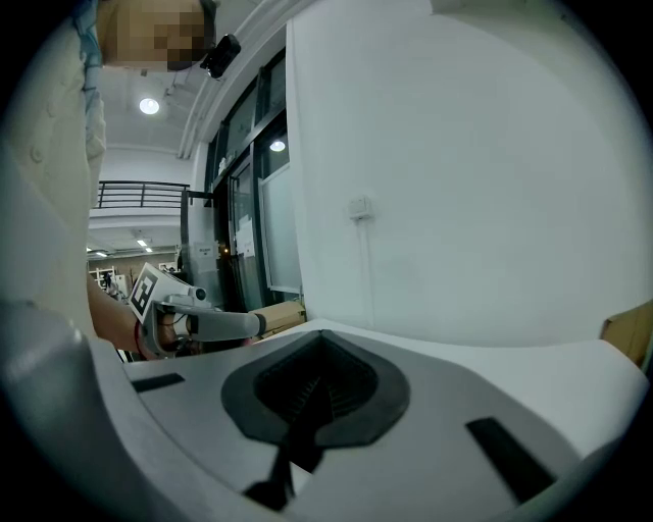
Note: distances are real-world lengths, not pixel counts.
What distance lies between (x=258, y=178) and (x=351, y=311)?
1.805 metres

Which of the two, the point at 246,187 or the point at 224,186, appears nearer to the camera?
the point at 246,187

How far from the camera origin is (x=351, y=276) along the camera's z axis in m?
0.675

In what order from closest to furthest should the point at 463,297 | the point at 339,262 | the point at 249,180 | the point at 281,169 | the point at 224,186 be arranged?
the point at 463,297 < the point at 339,262 < the point at 281,169 < the point at 249,180 < the point at 224,186

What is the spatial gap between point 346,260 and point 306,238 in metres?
0.249

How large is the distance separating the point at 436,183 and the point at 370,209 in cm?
26.3

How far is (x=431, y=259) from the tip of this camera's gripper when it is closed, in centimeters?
53.3

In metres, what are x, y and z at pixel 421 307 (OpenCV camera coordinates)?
(0.364, 0.181, 0.502)

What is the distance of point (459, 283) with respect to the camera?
416 mm

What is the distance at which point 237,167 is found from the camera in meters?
2.025

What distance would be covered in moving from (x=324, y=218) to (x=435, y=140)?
0.569 meters

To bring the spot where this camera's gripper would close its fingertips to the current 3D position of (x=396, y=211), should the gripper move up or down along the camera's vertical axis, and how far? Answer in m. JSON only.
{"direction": "up", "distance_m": 0.230}

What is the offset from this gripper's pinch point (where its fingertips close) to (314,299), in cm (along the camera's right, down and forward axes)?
(-3.9, 16.3, 69.4)

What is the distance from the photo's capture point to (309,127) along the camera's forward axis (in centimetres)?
73.9

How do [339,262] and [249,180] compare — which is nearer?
[339,262]

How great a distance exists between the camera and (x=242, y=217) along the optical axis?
2.025 metres

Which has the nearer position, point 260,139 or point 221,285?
point 260,139

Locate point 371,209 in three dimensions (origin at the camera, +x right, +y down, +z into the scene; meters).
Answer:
(0.196, -0.198, 0.593)

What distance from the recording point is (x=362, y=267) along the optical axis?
640 millimetres

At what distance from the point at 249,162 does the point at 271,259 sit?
1404 mm

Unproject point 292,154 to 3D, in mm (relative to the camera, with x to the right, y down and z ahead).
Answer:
(-185, -623, 813)

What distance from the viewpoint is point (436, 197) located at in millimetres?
442

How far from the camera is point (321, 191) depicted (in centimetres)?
73.0

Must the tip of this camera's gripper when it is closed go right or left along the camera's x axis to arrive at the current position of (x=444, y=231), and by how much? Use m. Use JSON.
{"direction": "right", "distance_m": 0.415}

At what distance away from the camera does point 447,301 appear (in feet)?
1.454

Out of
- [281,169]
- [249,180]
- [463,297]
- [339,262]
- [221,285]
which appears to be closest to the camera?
[463,297]

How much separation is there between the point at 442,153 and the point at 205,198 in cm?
374.5
